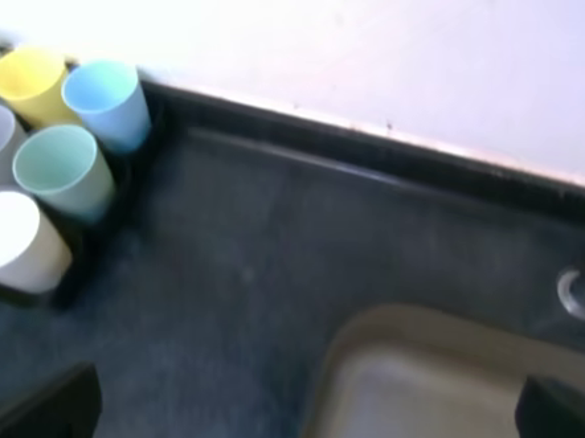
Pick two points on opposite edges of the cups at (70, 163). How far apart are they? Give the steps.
Actual size ≈ 7.8 cm
Edge pixels: (49, 202), (89, 132)
Size in pixels = sqrt((89 - 49)^2 + (202 - 132)^2) = 81 px
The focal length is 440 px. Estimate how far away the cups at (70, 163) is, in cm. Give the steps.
Depth = focal length * actual size / size in pixels = 440 * 7.8 / 81 = 42.4 cm
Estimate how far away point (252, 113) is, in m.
0.486
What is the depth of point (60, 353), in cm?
39.7
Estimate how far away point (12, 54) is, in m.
0.464
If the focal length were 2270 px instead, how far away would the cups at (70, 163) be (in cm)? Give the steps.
Depth = focal length * actual size / size in pixels = 2270 * 7.8 / 81 = 218.6 cm
